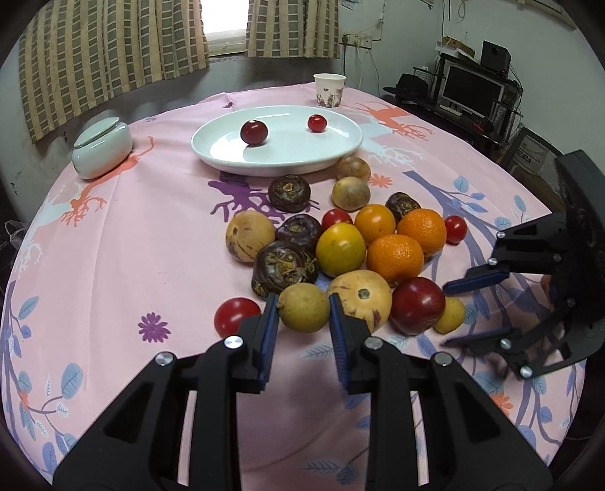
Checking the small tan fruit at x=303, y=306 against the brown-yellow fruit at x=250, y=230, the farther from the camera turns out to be the brown-yellow fruit.
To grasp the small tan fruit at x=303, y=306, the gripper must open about 2.5 cm.
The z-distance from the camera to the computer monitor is 97.1 cm.
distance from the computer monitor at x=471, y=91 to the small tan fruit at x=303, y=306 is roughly 172.2 cm
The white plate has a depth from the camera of 32.1 cm.
